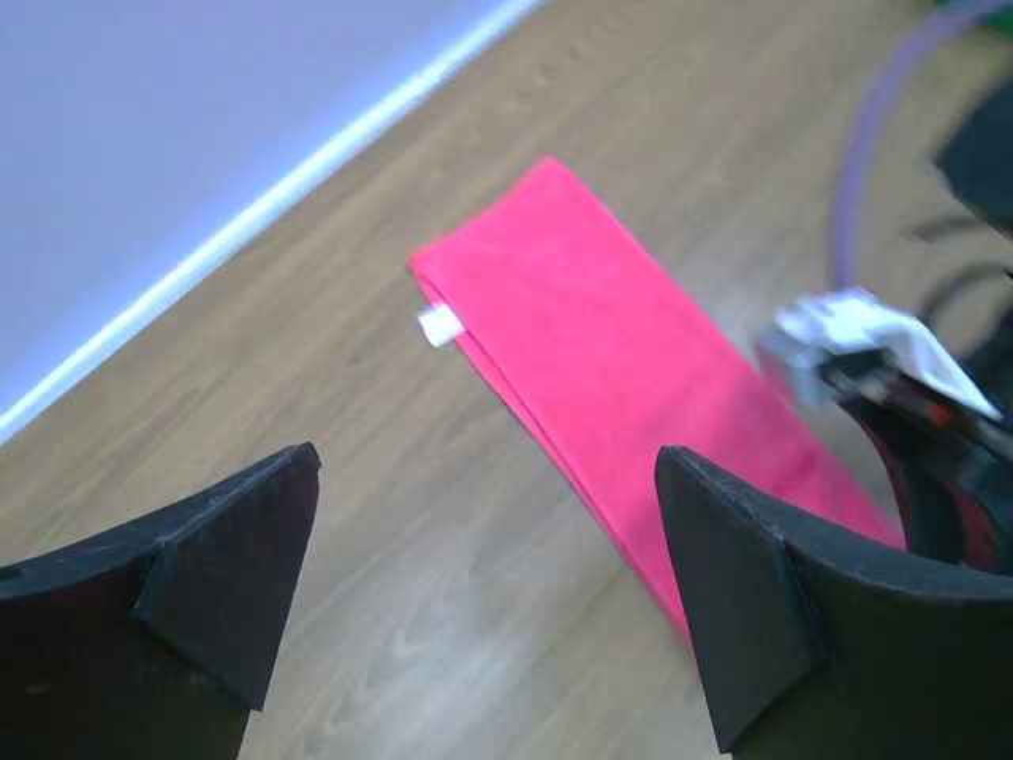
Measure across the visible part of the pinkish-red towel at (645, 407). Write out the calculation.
True span ≈ 15.1 cm
Endpoints: (563, 472), (729, 343)
Apparent span = √((729 − 563)² + (472 − 343)²) = 210 px
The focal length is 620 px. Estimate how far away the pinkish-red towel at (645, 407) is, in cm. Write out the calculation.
Depth = focal length × true span ÷ apparent span = 620 × 15.1 ÷ 210 = 44.6 cm
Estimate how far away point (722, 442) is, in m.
0.414
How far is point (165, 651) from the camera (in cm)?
8.5
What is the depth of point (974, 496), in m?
0.227
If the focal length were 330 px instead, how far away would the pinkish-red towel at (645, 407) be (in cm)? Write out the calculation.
Depth = focal length × true span ÷ apparent span = 330 × 15.1 ÷ 210 = 23.7 cm
